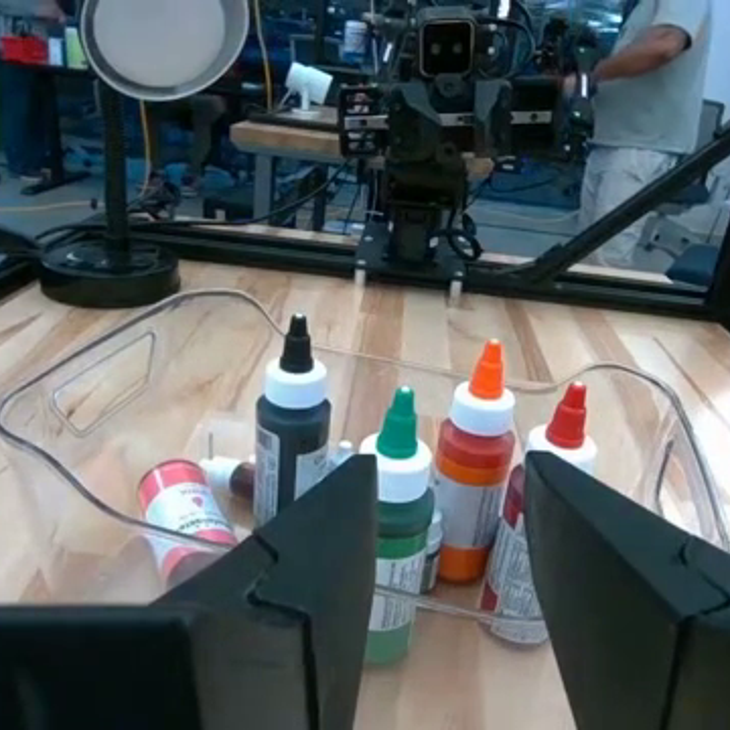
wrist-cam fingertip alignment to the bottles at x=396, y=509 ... Left 1.1 cm, down 7.7 cm.
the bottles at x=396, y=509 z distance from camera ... 24.6 cm.
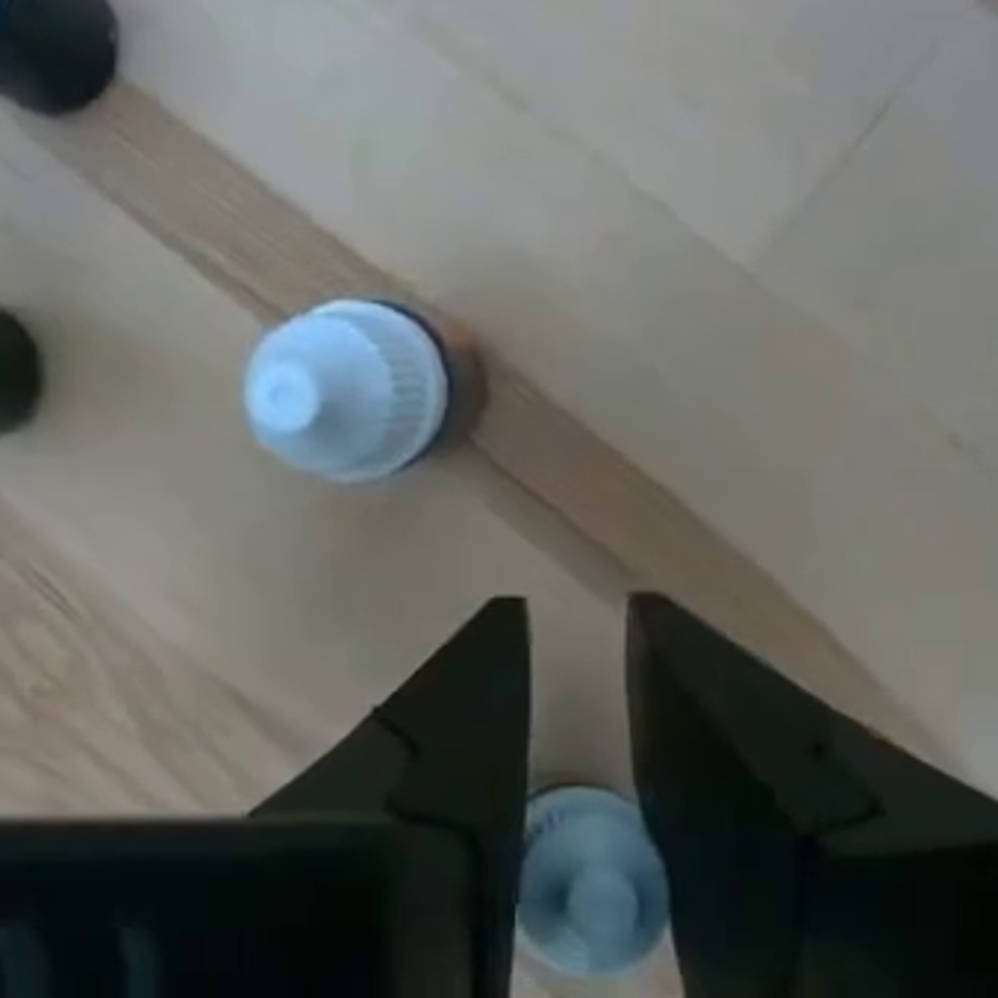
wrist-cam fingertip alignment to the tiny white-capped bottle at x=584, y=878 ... Left 0.3 cm, down 0.6 cm.
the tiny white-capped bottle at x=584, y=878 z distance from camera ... 8.3 cm.
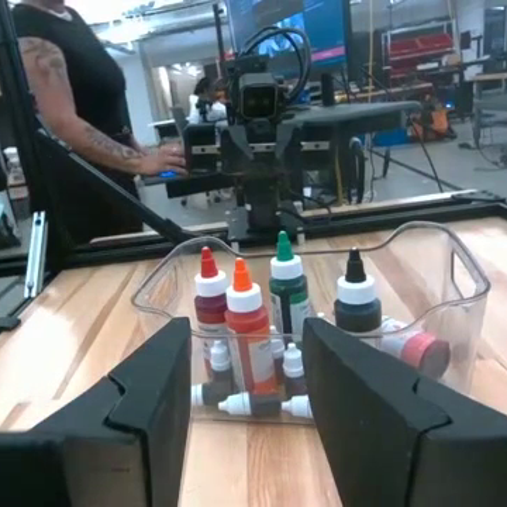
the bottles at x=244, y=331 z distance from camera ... 35.5 cm.
